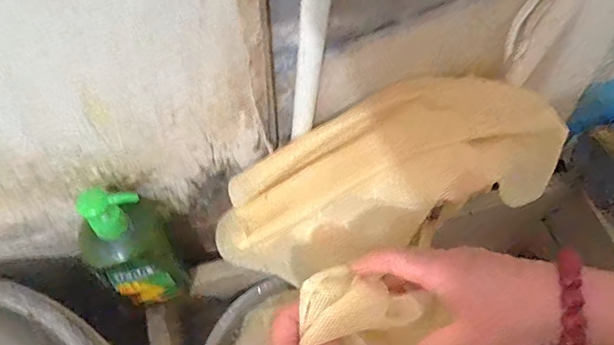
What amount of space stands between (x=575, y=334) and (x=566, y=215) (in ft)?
1.915

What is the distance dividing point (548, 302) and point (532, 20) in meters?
0.273

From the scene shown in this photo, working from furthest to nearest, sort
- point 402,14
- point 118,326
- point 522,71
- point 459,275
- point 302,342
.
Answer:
point 118,326
point 522,71
point 402,14
point 302,342
point 459,275

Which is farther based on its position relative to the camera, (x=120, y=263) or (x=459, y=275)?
(x=120, y=263)

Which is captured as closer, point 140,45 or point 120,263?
point 140,45

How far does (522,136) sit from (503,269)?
210 mm

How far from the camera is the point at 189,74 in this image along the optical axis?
0.399m

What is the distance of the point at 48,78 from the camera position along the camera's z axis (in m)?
0.359

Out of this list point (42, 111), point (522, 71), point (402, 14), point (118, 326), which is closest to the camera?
point (42, 111)

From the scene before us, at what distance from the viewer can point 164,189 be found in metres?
0.557

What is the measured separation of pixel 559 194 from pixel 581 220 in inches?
2.08

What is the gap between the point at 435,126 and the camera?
439 millimetres

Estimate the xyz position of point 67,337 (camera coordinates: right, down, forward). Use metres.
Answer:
(-0.263, 0.181, 0.511)

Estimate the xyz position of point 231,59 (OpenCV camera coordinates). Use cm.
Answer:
(-6.3, -9.4, 39.2)

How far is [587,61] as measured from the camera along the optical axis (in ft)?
1.852

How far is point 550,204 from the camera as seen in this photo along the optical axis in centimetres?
80.2

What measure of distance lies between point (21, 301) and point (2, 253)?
0.285 feet

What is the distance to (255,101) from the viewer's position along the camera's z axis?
44.8 cm

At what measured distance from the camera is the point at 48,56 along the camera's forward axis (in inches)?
13.47

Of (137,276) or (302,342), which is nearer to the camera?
(302,342)

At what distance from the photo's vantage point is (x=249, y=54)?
391 mm

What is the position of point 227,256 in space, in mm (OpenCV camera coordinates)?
(-100, 106, 593)

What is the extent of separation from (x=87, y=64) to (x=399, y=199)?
28.8 centimetres
